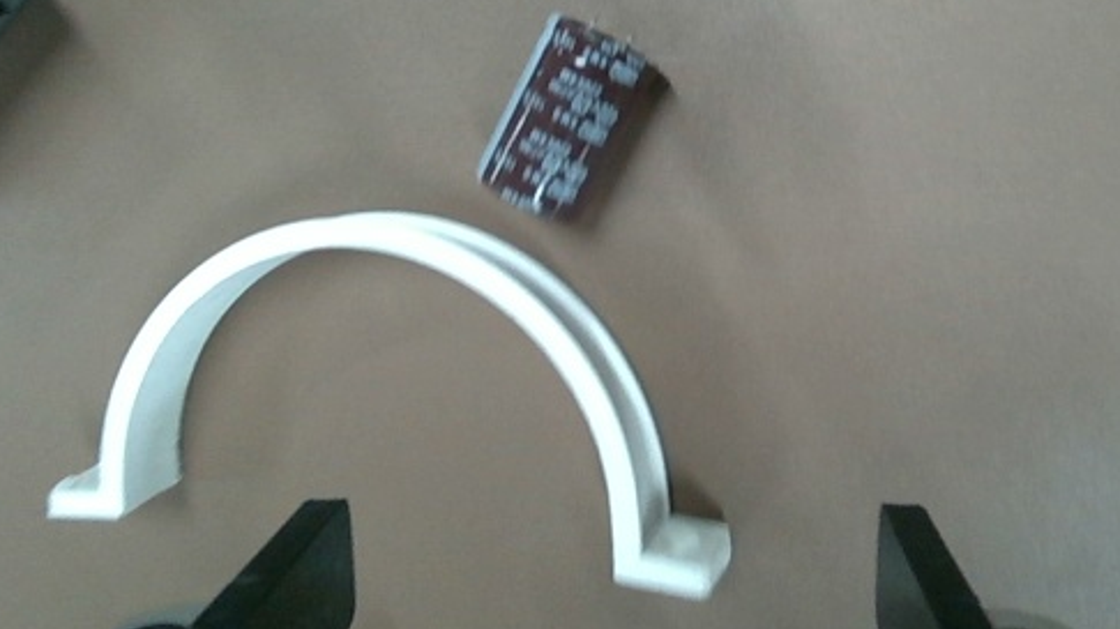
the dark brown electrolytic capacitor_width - 0.032 m
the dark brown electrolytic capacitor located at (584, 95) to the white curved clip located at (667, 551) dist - 0.118 m
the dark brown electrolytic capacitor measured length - 0.047 m
